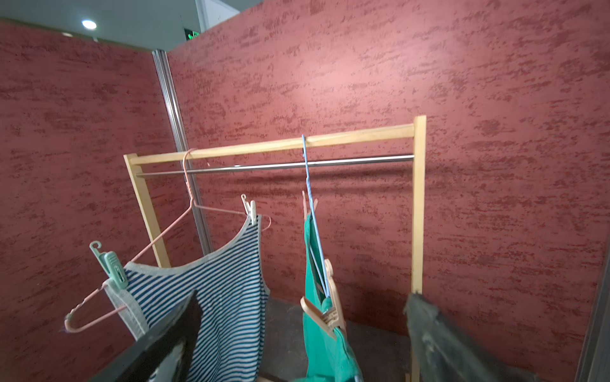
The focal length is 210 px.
Q1. Which way, and how far, should the hand shift sideways to be centered on the outer pink clothespin near (335, 304)?
[A] 29 mm to the right
[B] 29 mm to the left
A1. A

Q2. Would the hand remain short of the outer pink clothespin near (335, 304) following a 200 mm forward move along its axis?
[A] No
[B] Yes
A2. A

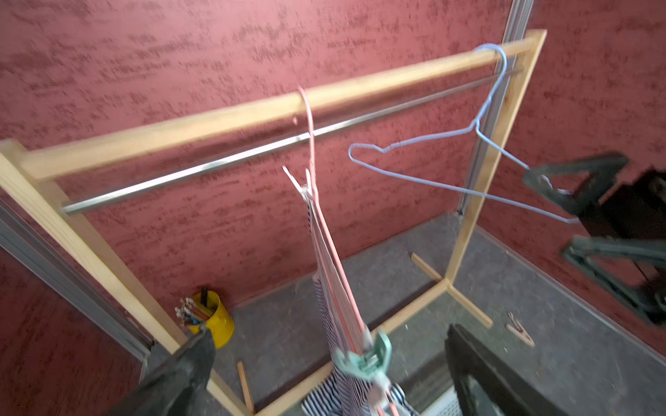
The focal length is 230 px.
Q3. Which way, and how far, should the hand shift sideways to be centered on the mint clothespin near (365, 359)?
[A] 27 mm to the left
[B] 27 mm to the right
A3. B

Q4. Would the hand remain short of the mint clothespin near (365, 359) following a 20 mm forward move along its axis?
[A] Yes
[B] No
A4. A

